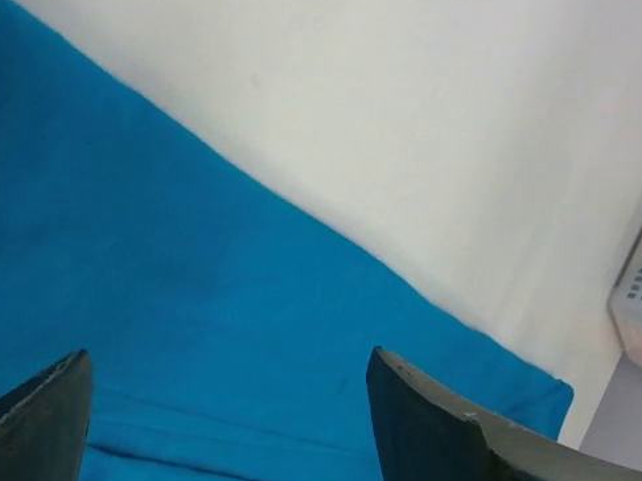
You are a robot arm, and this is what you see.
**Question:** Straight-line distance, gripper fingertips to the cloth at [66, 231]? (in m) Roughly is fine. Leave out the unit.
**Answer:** 0.08

